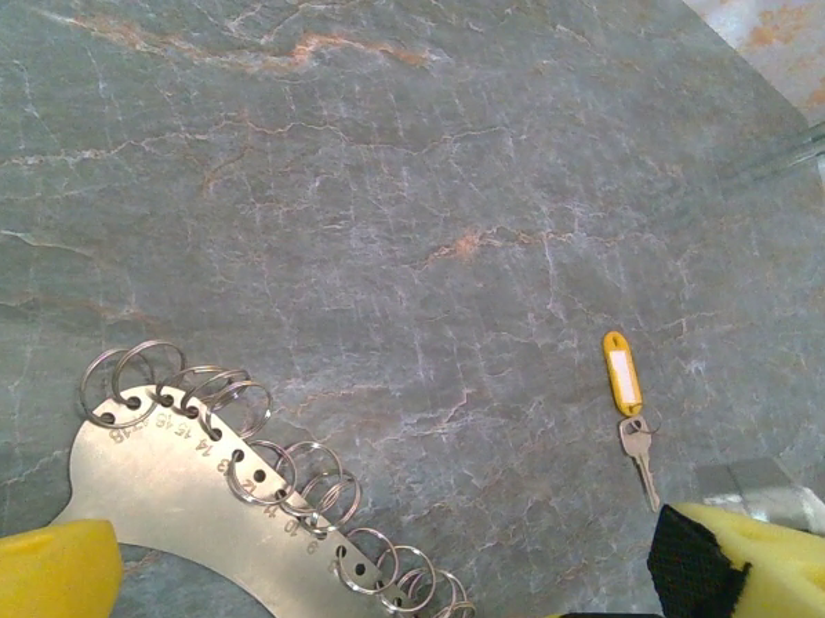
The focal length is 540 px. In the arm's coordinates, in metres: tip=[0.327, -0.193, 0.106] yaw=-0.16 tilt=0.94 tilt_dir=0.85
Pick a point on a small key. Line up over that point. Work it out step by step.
Small key: at (642, 457)
Spot straight below the gripper: (208, 519)
Error right in the image ≈ 0.239 m
Error up in the image ≈ 0.027 m
Image right, in the arm's axes = (cos(yaw), sin(yaw)) = (cos(-0.16), sin(-0.16)) = (0.987, -0.159)
Image up, in the arm's axes = (-sin(yaw), cos(yaw)) = (0.159, 0.987)
Move = error right · image right + error up · image up = 0.239 · (0.987, -0.159) + 0.027 · (0.159, 0.987) = (0.240, -0.011) m
New position = tip + move = (0.327, -0.193) + (0.240, -0.011) = (0.567, -0.204) m
Distance to move = √(0.240² + (-0.011)²) = 0.240 m
Already lined up (within 0.02 m)? 0.240 ≥ 0.02, so no
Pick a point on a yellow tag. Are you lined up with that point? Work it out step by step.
Yellow tag: at (614, 374)
Spot straight below the gripper: (208, 519)
Error right in the image ≈ 0.219 m
Error up in the image ≈ 0.072 m
Image right, in the arm's axes = (cos(yaw), sin(yaw)) = (cos(-0.16), sin(-0.16)) = (0.987, -0.159)
Image up, in the arm's axes = (-sin(yaw), cos(yaw)) = (0.159, 0.987)
Move = error right · image right + error up · image up = 0.219 · (0.987, -0.159) + 0.072 · (0.159, 0.987) = (0.228, 0.036) m
New position = tip + move = (0.327, -0.193) + (0.228, 0.036) = (0.555, -0.157) m
Distance to move = √(0.228² + 0.036²) = 0.231 m
Lined up (within 0.02 m)? 0.231 ≥ 0.02, so no
